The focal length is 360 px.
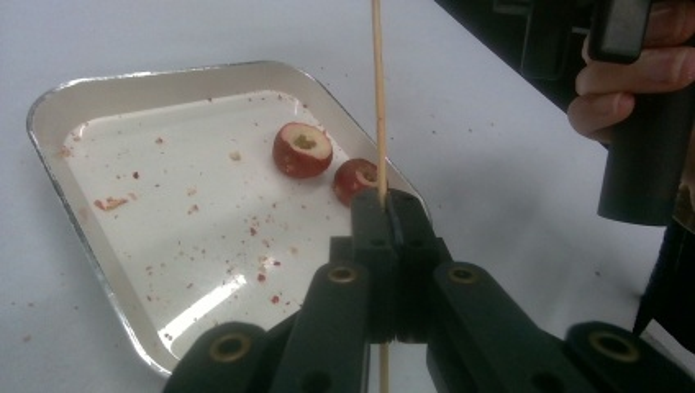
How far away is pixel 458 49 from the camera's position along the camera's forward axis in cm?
40.7

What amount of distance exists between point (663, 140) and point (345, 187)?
0.473 ft

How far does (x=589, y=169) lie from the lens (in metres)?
0.358

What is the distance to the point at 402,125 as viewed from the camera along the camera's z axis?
0.271 metres

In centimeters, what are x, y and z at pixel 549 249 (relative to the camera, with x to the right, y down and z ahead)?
(14.5, 3.8, 25.1)

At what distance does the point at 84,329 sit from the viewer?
0.396ft

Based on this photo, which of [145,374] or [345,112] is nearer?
[145,374]

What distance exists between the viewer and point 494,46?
469mm

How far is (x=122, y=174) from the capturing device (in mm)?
156

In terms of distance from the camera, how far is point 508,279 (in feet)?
0.714

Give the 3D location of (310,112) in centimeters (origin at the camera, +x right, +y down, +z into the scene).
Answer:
(-2.3, -5.5, 23.3)

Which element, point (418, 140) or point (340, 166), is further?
point (418, 140)

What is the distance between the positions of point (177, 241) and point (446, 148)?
204mm

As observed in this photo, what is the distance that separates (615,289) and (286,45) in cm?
30.5

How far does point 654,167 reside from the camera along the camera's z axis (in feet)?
0.512

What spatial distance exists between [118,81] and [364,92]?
0.166 metres

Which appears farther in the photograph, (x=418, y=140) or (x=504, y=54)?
(x=504, y=54)

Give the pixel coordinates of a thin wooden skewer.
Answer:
(379,99)
